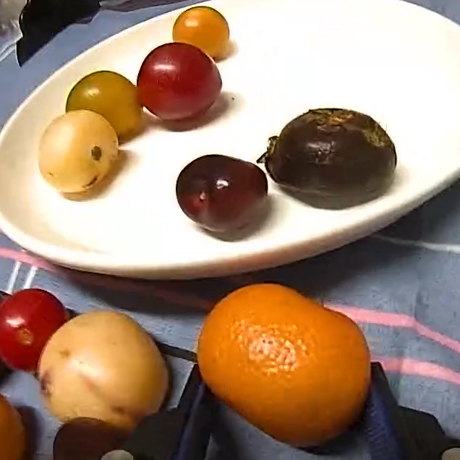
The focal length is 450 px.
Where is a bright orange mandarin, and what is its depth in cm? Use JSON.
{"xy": [278, 357], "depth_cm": 9.7}
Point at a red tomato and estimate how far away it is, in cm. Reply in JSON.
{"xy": [24, 321], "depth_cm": 12.9}
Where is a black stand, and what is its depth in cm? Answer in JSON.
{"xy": [56, 1], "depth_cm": 39.0}
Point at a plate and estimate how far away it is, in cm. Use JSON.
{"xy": [390, 60], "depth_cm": 22.2}
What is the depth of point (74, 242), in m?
0.163
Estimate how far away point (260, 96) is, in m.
0.227
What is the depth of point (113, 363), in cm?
11.3
